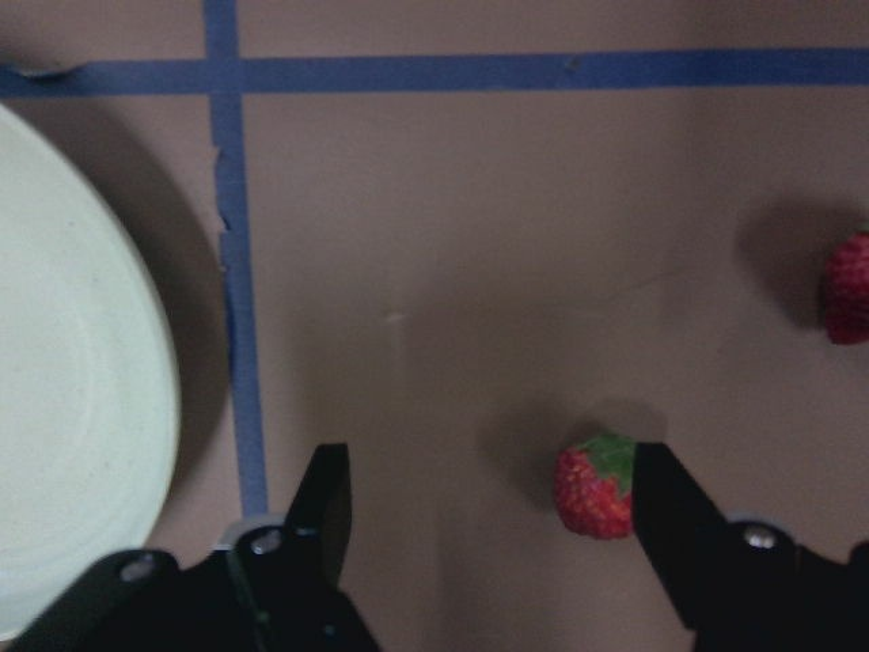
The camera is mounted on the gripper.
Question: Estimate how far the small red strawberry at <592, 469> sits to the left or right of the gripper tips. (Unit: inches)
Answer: Right by 1.2 inches

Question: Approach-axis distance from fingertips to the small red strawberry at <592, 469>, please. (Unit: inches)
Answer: Around 1.1 inches

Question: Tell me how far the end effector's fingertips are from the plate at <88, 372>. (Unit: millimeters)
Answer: Around 136 millimeters

